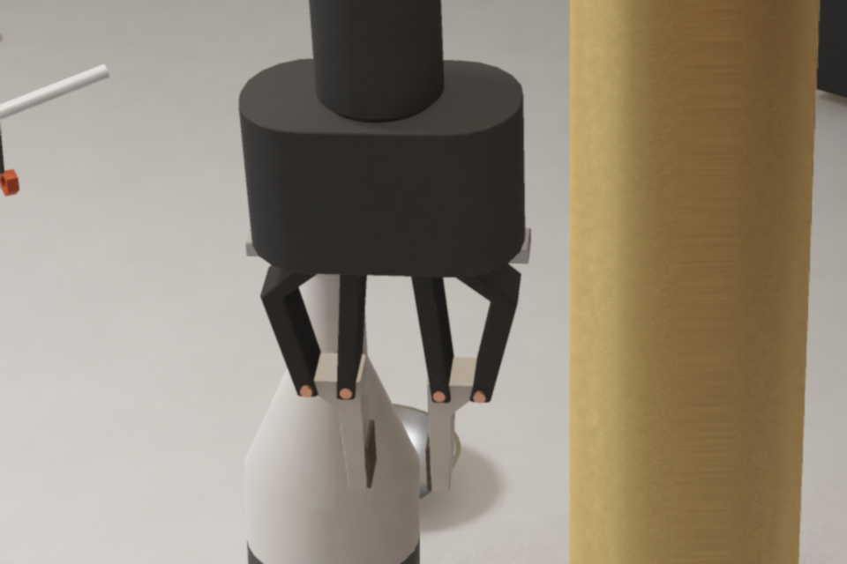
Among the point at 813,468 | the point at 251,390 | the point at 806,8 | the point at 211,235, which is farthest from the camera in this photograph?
the point at 211,235

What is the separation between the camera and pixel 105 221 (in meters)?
1.628

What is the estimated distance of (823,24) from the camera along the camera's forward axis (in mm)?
1809

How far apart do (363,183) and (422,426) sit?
1.896ft

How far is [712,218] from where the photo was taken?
14.99 inches

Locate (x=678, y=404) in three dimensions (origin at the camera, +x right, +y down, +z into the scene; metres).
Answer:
(0.046, 0.022, 0.391)

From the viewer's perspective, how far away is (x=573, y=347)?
0.409 meters

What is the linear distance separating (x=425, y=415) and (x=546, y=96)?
2.079 ft

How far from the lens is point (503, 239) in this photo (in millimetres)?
750

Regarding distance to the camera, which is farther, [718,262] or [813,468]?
[813,468]

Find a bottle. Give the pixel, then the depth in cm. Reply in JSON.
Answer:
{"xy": [313, 475], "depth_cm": 90.0}

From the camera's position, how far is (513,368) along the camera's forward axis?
55.63 inches

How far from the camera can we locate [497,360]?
788mm

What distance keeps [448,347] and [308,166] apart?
10.7 centimetres

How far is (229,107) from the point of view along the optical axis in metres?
1.846

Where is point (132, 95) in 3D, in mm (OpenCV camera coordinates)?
(-253, -162, 1873)

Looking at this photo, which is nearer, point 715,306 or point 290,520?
point 715,306

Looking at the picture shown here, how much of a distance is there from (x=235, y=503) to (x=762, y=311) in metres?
0.896
